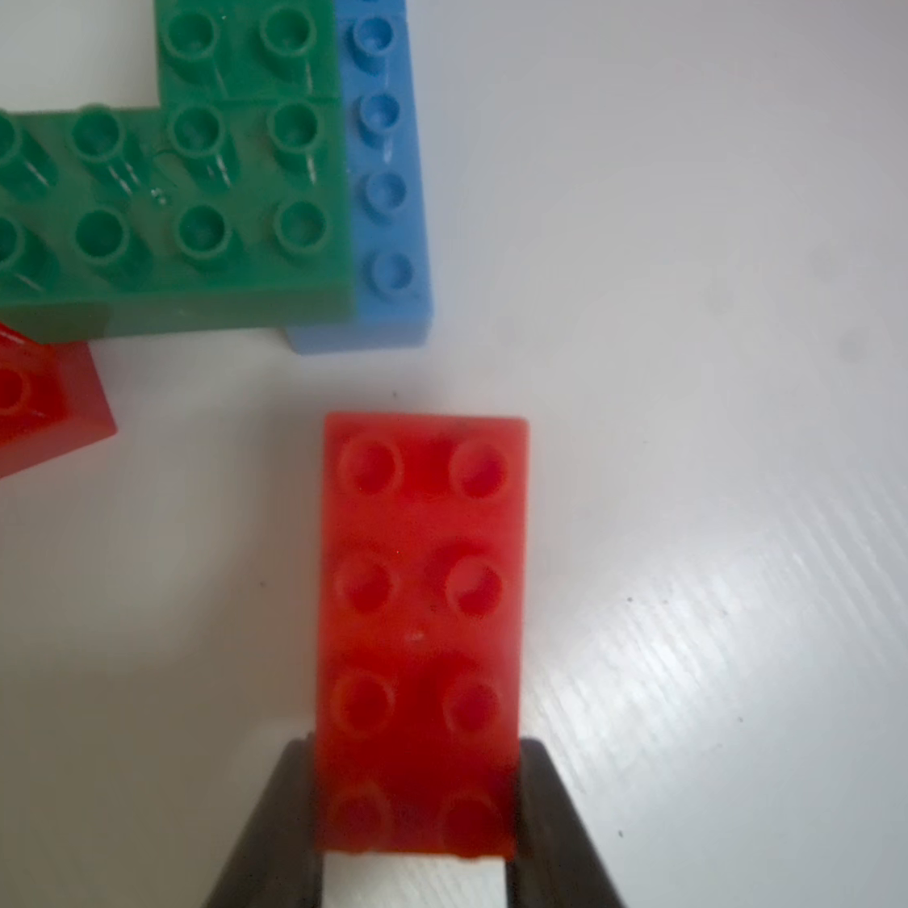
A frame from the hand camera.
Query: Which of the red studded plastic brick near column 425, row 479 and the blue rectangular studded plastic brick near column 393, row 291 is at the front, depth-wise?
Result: the red studded plastic brick
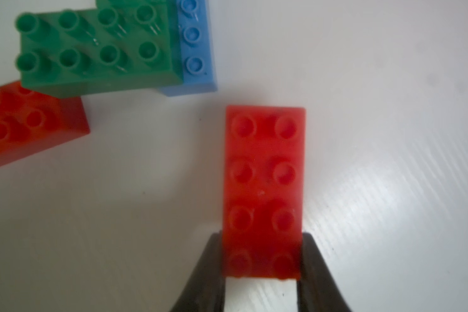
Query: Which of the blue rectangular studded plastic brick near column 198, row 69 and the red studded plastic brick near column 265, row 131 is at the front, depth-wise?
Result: the red studded plastic brick
